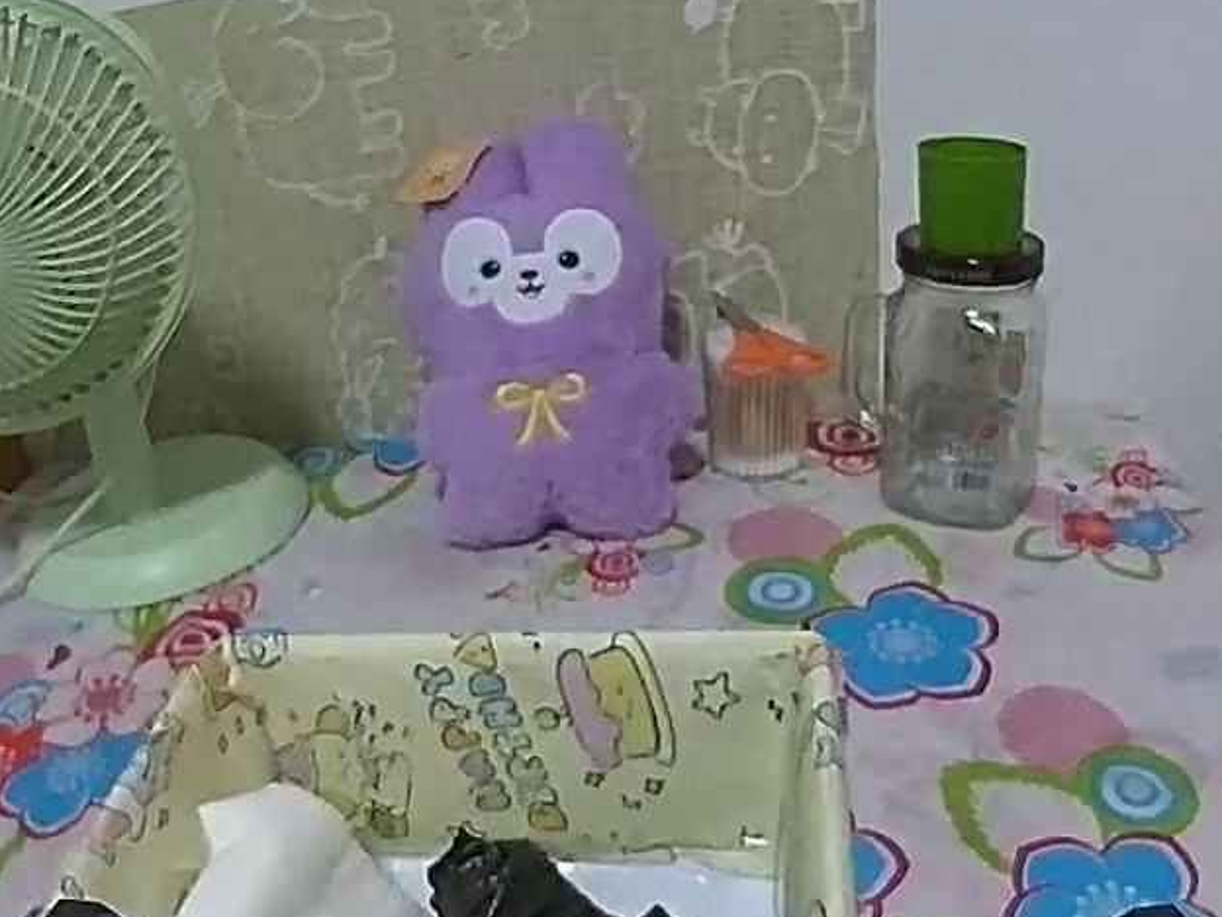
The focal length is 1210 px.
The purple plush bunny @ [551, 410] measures 124 millimeters across.
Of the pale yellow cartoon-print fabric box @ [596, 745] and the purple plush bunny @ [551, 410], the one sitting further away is the purple plush bunny.
